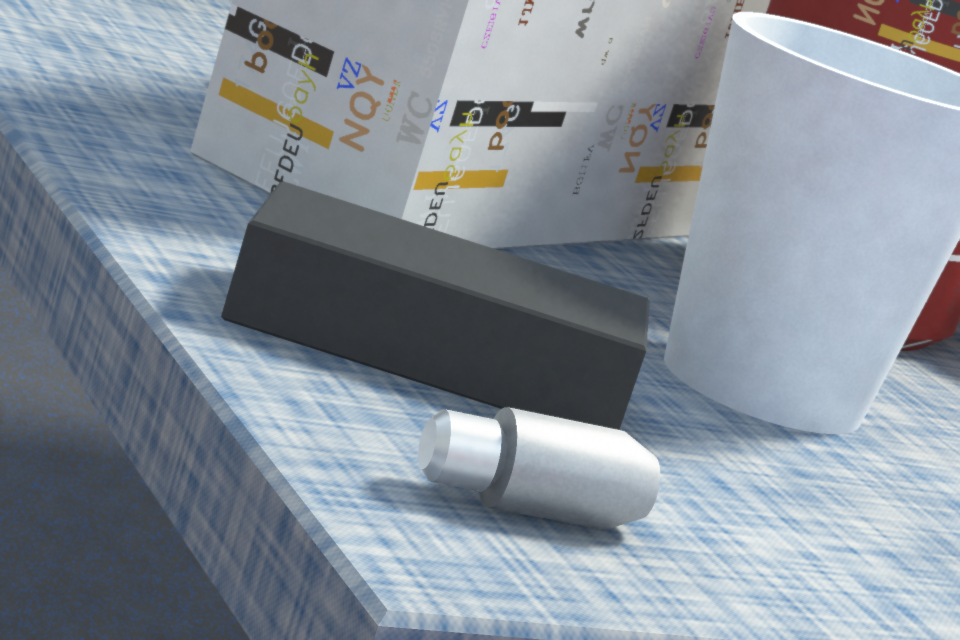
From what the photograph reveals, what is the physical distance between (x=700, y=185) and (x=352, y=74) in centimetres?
9.2

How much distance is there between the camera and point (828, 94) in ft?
1.77

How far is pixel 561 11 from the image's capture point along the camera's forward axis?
617 mm

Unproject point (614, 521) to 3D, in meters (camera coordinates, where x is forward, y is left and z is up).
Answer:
(0.461, -0.025, -0.038)

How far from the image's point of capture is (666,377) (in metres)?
0.58

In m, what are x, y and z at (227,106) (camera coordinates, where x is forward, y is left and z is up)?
(0.629, 0.064, 0.054)

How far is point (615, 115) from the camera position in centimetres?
65.9

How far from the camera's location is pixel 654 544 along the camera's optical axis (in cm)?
46.9

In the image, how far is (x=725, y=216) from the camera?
562mm

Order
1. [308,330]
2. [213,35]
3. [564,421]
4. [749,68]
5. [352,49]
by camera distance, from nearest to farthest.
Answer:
[564,421], [308,330], [749,68], [352,49], [213,35]

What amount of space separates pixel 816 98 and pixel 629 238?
0.16 m

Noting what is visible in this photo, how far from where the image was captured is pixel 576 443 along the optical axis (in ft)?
1.50

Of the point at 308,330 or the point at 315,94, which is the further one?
the point at 315,94

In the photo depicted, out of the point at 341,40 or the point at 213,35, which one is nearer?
the point at 341,40

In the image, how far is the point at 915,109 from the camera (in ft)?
1.76

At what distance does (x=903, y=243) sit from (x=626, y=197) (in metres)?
0.14
